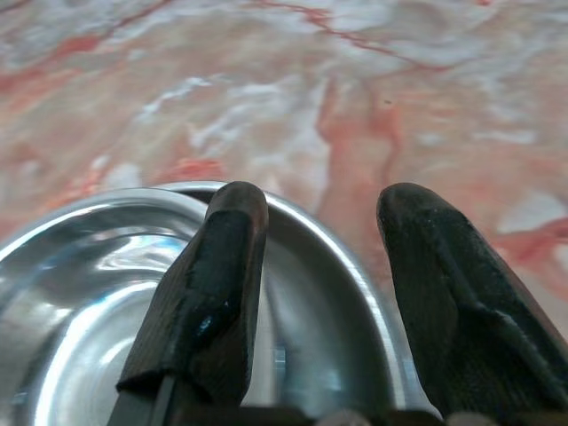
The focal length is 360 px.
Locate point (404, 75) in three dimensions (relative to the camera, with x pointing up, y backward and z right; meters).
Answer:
(0.091, -0.243, 0.083)

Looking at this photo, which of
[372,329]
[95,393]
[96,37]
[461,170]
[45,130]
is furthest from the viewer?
[96,37]

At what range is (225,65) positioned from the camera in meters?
0.303

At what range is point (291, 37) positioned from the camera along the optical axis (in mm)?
308

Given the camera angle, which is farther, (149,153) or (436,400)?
(149,153)

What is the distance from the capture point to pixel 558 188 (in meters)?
0.168

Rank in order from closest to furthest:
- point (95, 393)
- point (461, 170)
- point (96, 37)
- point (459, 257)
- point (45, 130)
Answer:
point (459, 257) → point (95, 393) → point (461, 170) → point (45, 130) → point (96, 37)

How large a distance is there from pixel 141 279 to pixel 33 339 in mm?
47

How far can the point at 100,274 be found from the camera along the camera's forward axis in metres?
0.154

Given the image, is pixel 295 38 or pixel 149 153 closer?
pixel 149 153

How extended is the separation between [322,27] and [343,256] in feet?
0.827

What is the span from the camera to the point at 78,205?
143 millimetres

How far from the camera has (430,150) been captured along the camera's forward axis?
199mm

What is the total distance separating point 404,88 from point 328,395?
193 millimetres

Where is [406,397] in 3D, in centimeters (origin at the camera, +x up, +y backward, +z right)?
(-5.3, -10.0, 3.5)

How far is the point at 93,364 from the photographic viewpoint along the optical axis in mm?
148

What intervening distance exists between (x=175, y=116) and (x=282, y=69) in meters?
0.091

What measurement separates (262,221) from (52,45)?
46.7 centimetres

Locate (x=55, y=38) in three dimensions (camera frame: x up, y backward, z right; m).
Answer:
(0.207, -0.434, -0.275)

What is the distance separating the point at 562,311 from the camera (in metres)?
0.136

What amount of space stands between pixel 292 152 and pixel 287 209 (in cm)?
8.6

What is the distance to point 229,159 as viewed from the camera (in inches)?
9.00

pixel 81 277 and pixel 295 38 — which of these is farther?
pixel 295 38
